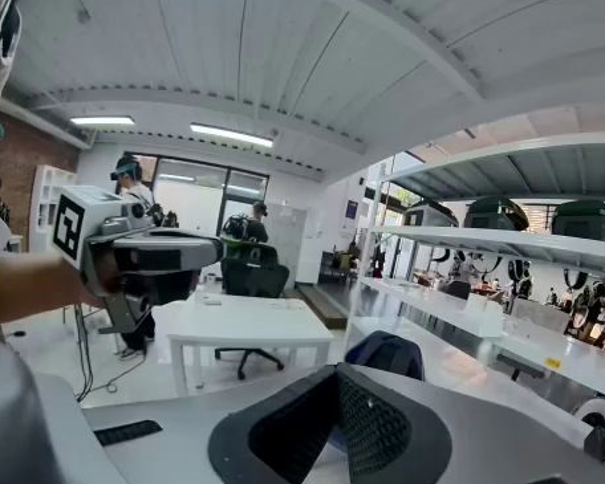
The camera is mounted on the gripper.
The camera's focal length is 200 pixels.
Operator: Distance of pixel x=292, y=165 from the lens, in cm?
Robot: 466.2 centimetres
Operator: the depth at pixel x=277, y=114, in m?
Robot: 2.666 metres
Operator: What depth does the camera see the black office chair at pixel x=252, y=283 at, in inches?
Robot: 62.1 inches
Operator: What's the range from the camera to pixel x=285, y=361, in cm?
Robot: 185.1 centimetres
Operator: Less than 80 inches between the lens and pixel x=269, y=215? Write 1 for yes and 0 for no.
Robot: 0
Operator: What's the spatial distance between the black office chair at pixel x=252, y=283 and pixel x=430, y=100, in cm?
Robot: 243.6 centimetres
